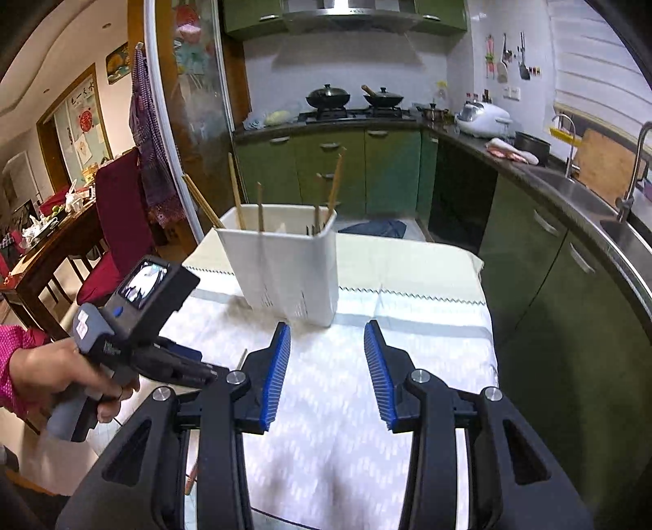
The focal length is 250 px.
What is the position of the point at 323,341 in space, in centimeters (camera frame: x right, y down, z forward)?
(-0.1, 9.8, 33.3)

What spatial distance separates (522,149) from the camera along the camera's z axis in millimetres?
772

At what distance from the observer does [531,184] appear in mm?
555

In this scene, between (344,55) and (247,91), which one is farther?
(247,91)

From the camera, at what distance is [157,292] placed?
0.172 metres

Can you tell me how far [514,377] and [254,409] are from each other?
3.324ft

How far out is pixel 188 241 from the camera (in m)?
1.378

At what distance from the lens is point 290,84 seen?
64.71 inches

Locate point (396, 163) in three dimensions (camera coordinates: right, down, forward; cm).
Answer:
(50.6, -74.2, 159.2)

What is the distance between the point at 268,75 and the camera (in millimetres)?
1587

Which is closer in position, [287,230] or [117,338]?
[117,338]

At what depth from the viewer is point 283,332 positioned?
112 mm

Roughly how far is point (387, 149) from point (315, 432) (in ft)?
5.536

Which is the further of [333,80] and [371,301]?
[333,80]

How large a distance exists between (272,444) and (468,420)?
0.246m

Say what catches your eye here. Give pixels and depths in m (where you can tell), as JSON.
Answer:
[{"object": "red chair", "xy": [119, 228], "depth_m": 0.873}, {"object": "holder", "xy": [292, 269], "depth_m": 0.284}, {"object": "sink counter", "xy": [587, 195]}, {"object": "dining table", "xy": [36, 252]}, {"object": "chopstick", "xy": [242, 356]}]

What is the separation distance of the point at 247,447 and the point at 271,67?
7.593ft

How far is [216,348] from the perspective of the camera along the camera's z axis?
33.5 cm
